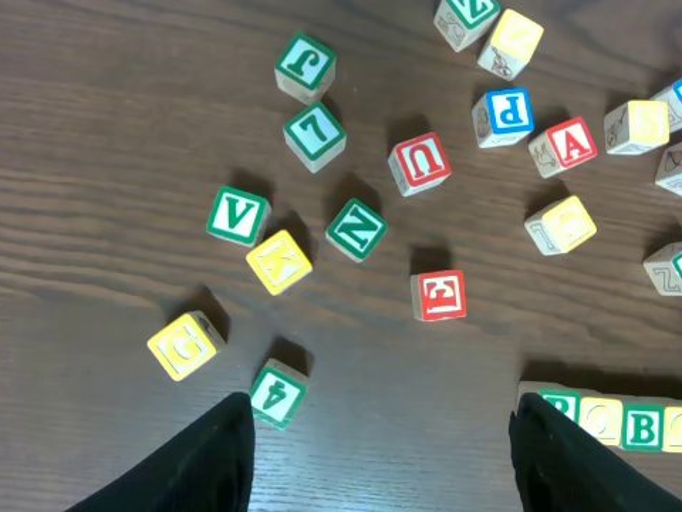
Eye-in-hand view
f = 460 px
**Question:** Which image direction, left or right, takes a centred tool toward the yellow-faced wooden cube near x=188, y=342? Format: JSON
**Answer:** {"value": "left"}

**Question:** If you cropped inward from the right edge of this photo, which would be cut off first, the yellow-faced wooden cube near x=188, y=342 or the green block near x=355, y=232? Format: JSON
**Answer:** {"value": "the green block"}

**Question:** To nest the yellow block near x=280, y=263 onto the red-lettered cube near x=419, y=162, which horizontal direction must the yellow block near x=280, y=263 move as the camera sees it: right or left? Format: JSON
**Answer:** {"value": "right"}

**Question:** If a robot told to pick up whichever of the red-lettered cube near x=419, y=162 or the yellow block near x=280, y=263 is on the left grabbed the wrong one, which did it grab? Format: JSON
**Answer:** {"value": "the red-lettered cube"}

